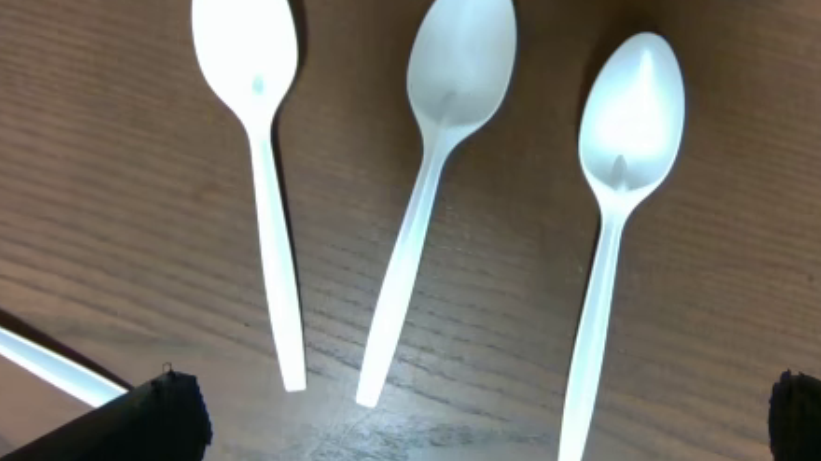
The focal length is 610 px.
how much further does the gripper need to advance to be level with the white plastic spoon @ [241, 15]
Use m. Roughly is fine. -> 0.16
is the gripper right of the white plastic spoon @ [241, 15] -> Yes
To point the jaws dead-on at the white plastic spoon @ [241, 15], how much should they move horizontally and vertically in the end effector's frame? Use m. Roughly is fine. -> 0.09 left, 0.03 up
